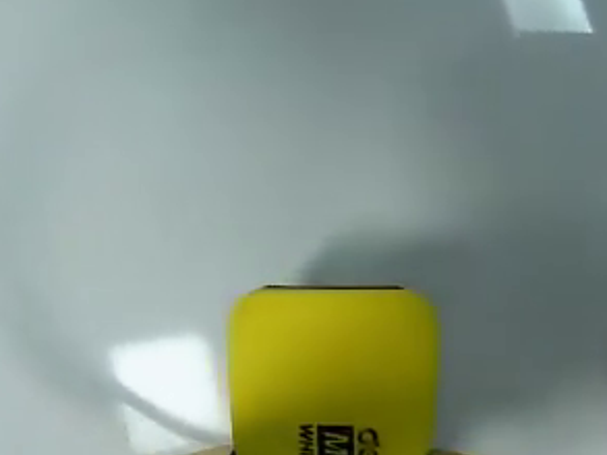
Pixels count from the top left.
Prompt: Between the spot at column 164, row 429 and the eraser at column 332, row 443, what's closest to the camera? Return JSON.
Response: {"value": "eraser at column 332, row 443"}

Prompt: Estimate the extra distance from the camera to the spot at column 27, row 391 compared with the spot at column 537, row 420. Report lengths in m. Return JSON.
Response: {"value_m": 0.021}

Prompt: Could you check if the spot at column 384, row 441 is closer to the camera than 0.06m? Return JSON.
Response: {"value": false}

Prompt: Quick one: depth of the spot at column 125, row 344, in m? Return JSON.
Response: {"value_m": 0.153}

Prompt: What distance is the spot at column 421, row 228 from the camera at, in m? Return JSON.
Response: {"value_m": 0.147}

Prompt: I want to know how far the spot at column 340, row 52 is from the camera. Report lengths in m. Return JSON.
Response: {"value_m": 0.157}

